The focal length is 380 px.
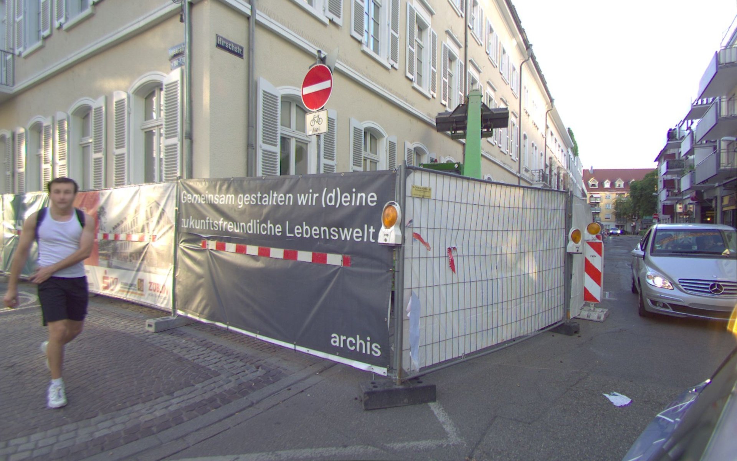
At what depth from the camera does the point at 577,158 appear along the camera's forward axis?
6702cm

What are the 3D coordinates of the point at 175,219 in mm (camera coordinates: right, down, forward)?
(-2620, -92, 5313)

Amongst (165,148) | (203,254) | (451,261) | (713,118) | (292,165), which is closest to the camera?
(451,261)

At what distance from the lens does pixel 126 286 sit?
613 cm

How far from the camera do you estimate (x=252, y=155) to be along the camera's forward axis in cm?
645

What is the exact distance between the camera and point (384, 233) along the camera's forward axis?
10.9ft

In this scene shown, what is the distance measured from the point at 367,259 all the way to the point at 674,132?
4810 centimetres

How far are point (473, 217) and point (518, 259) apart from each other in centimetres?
107

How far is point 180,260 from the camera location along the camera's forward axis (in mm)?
5191

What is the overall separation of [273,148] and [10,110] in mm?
9390

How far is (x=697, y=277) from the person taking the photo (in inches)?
228

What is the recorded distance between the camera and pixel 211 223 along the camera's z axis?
15.7 ft

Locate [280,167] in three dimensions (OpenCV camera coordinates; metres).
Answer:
(-1.56, -1.05, 7.12)

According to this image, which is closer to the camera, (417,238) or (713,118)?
(417,238)

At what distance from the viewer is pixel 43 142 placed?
30.7 feet

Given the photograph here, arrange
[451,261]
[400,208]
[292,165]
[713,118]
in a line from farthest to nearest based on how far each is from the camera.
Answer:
[713,118] → [292,165] → [451,261] → [400,208]

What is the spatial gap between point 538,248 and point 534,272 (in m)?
0.33

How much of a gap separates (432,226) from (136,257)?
4.85 m

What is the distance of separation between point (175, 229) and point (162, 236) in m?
0.41

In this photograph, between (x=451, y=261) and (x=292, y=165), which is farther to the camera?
(x=292, y=165)

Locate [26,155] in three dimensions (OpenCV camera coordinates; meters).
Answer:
(-8.95, -1.82, 10.12)

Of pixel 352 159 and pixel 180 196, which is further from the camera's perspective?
pixel 352 159

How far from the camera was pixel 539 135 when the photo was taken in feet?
106
